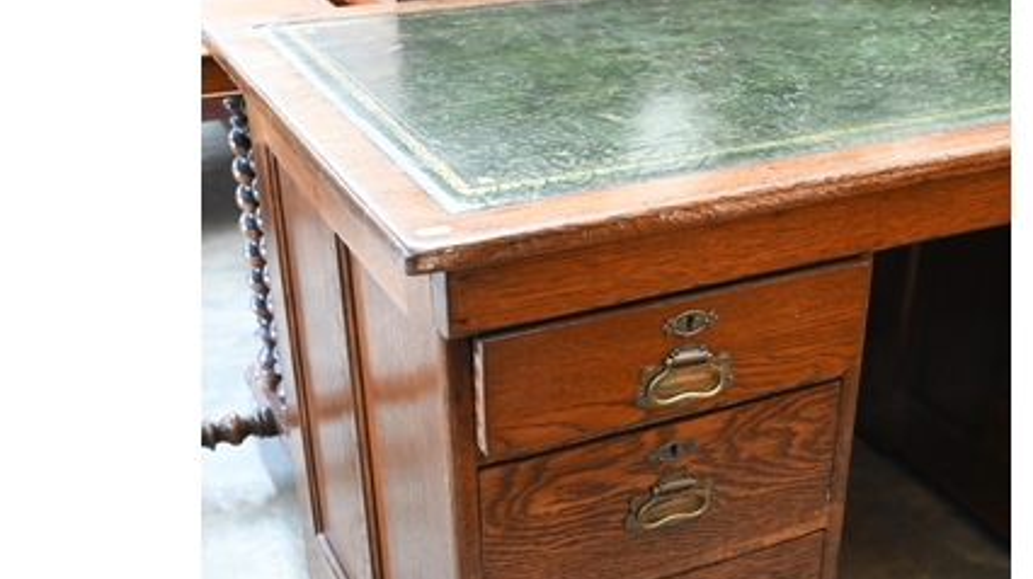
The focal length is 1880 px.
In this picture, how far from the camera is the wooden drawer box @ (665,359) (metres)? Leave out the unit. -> 1.63
